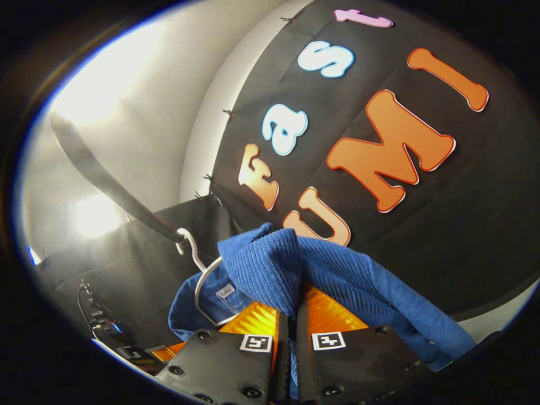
How far does the camera sit from point (x=165, y=176)? Reply in plain English.

Its depth is about 166.0 cm.

Depth to point (x=225, y=338), please. Reply in plain English.

The camera is 6.2 cm from point (x=225, y=338).

What's the distance from my viewpoint to point (x=391, y=202)? Reply in plain English.

That's 53.3 cm.

How much greater is the camera distance to point (x=159, y=255) than to point (x=360, y=260)? Reply in plain English.

Roughly 86.2 cm farther from the camera.

Estimate the camera's range to point (x=257, y=166). Reply in plain English.

That's 96.7 cm.

So how far away from us is point (x=275, y=78) in this picture? Reply in plain English.

Looks like 71.1 cm.

